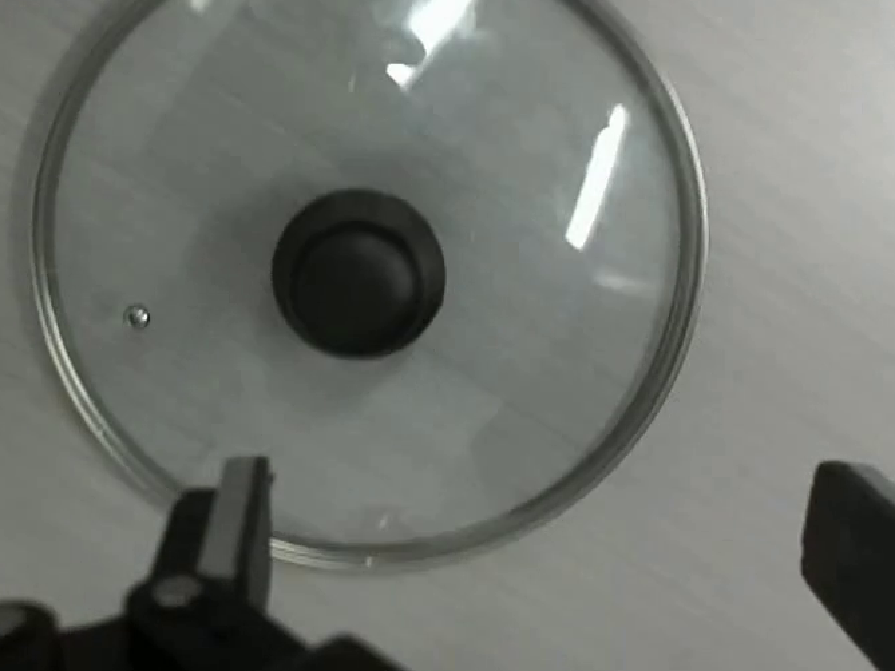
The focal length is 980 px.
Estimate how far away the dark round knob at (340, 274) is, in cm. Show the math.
Physical span ≈ 5.9 cm
Edge pixels: (273, 274), (444, 274)
Apparent span = 444 − 273 = 171 px
Distance from the camera = focal length × physical span / apparent span = 980 × 5.9 / 171 = 33.8 cm
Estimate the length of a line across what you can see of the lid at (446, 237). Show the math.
Physical span ≈ 25.1 cm
Edge pixels: (35, 237), (704, 237)
Apparent span = 704 − 35 = 669 px
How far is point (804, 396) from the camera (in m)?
0.379
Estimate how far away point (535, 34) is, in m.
0.346
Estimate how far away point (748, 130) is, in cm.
35.2
